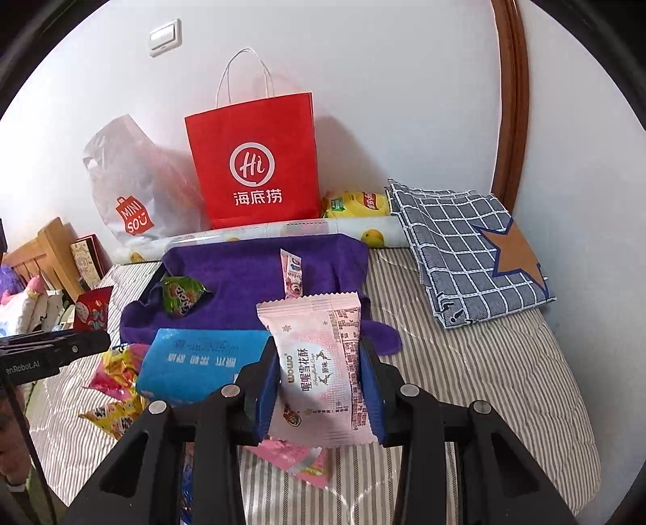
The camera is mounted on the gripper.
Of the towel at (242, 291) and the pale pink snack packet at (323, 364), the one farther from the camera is the towel.
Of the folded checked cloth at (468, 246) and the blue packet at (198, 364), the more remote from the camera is the folded checked cloth.
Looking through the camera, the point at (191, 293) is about 13 inches away.
